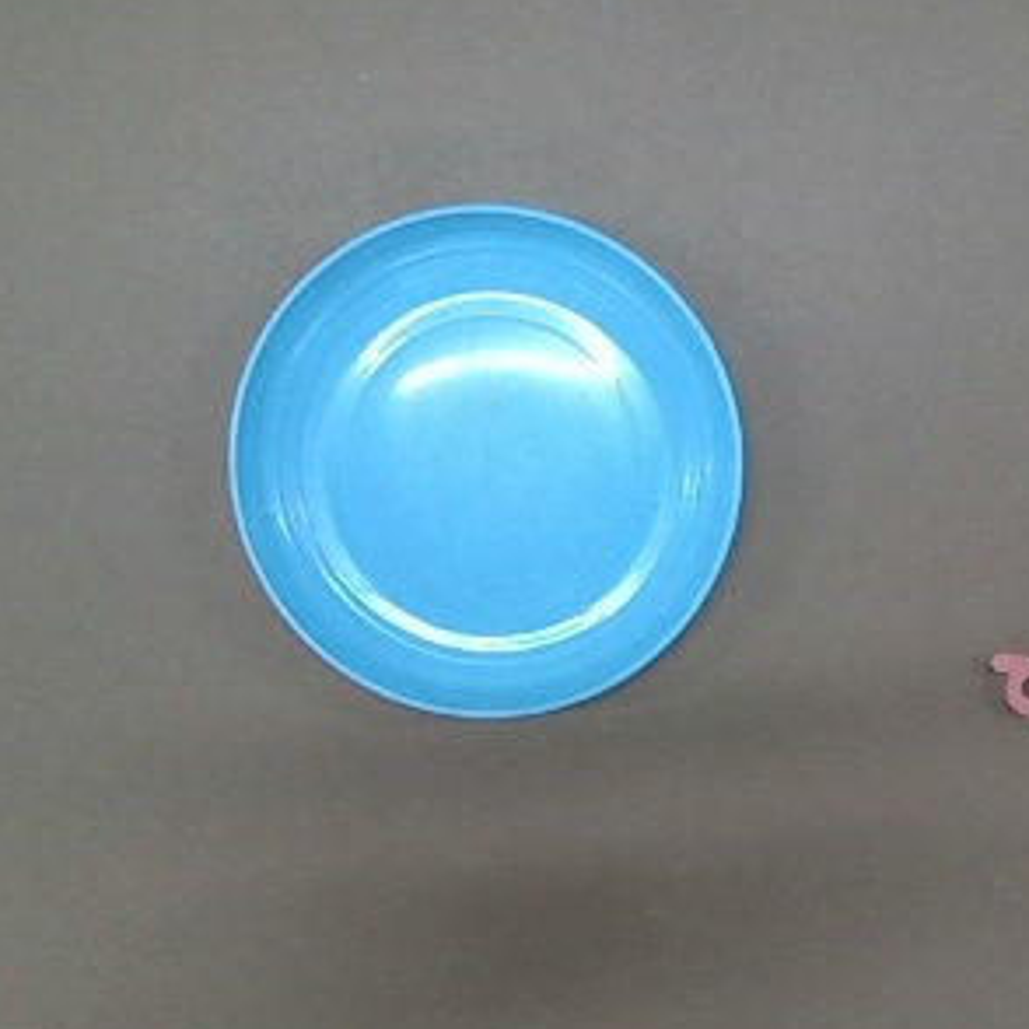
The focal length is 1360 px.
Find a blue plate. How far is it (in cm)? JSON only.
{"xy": [484, 425], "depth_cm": 54.0}
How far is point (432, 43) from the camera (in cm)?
52.8
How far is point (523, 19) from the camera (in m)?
0.528
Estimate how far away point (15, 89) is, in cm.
52.4
